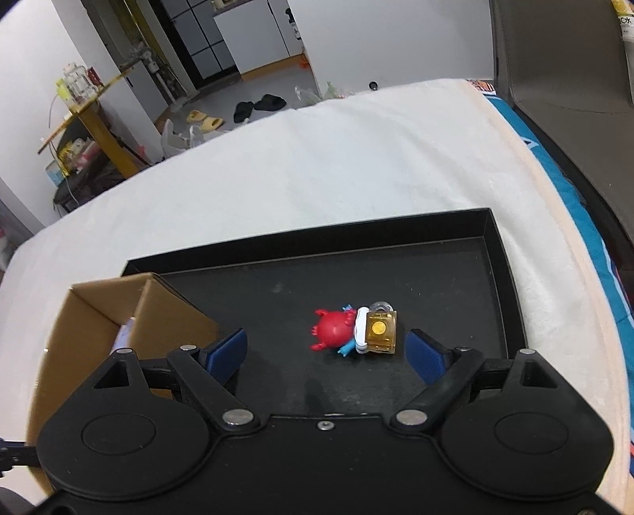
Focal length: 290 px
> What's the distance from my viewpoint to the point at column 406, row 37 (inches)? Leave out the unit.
47.9
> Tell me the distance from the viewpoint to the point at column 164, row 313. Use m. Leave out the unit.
0.173
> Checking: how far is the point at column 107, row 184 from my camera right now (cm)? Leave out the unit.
124.8
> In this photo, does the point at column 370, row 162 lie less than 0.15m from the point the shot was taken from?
no
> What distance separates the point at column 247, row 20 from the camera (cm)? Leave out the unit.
171.2
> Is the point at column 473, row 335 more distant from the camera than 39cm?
no
